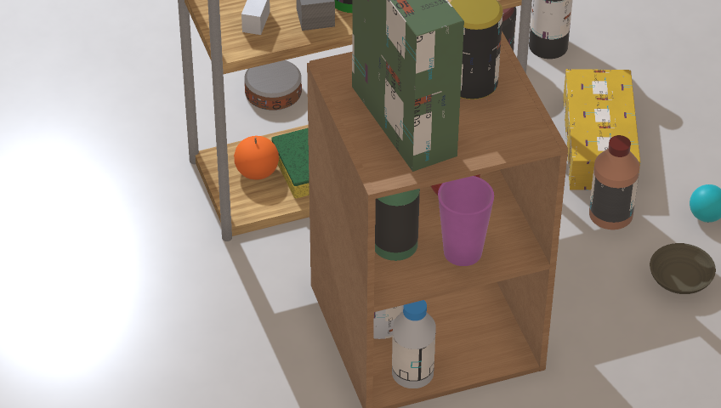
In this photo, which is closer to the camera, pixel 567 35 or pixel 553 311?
pixel 553 311

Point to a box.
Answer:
(411, 74)

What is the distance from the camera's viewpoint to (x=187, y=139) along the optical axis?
3.207m

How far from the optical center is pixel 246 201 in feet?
10.152

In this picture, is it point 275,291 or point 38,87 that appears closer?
point 275,291

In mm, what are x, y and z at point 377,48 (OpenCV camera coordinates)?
(19, -181, 2557)

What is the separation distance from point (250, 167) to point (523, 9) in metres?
0.451

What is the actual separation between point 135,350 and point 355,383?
303mm

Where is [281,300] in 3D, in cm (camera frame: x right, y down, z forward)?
(-10.9, 13.2, 299.0)

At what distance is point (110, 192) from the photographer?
313.1 cm

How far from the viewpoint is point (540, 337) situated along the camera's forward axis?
286.4cm

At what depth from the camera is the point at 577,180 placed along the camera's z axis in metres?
3.124

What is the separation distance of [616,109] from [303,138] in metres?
0.457

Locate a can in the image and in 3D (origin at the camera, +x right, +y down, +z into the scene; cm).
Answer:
(479, 46), at (14.2, -18.7, 260.1)

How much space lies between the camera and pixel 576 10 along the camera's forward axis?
341.1cm

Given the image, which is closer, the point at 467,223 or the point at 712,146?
the point at 467,223

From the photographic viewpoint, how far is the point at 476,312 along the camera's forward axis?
2.964 meters

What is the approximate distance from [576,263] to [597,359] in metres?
0.174

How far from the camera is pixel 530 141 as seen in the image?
261.8cm
